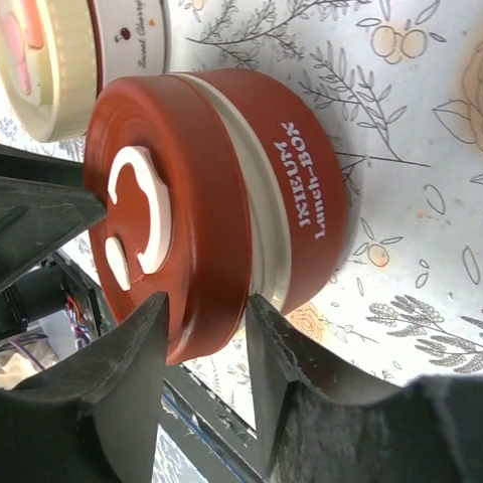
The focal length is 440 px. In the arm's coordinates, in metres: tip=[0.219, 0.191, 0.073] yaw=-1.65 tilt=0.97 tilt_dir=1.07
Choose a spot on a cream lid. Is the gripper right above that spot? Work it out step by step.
Cream lid: at (37, 29)
Going straight down, the gripper lands at: (206, 300)
Offset right in the picture ≈ -0.146 m
Offset up in the picture ≈ 0.077 m
Picture right, in the arm's axes = (cos(yaw), sin(yaw)) = (cos(-1.65), sin(-1.65)) = (-0.079, -0.997)
Picture up, in the arm's axes = (-sin(yaw), cos(yaw)) = (0.997, -0.079)
Move = offset right × picture right + offset up × picture up = -0.146 × (-0.079, -0.997) + 0.077 × (0.997, -0.079) = (0.088, 0.139) m
New position = tip + move = (0.219, 0.191) + (0.088, 0.139) = (0.307, 0.330) m
Length of the move = √(0.088² + 0.139²) = 0.165 m
Lined up (within 0.02 m)? 0.165 ≥ 0.02, so no
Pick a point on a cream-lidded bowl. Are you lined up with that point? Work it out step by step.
Cream-lidded bowl: at (64, 45)
Going straight down, the gripper lands at: (206, 300)
Offset right in the picture ≈ -0.118 m
Offset up in the picture ≈ 0.071 m
Picture right, in the arm's axes = (cos(yaw), sin(yaw)) = (cos(-1.65), sin(-1.65)) = (-0.079, -0.997)
Picture up, in the arm's axes = (-sin(yaw), cos(yaw)) = (0.997, -0.079)
Move = offset right × picture right + offset up × picture up = -0.118 × (-0.079, -0.997) + 0.071 × (0.997, -0.079) = (0.080, 0.112) m
New position = tip + move = (0.219, 0.191) + (0.080, 0.112) = (0.299, 0.303) m
Length of the move = √(0.080² + 0.112²) = 0.138 m
Lined up (within 0.02 m)? 0.138 ≥ 0.02, so no
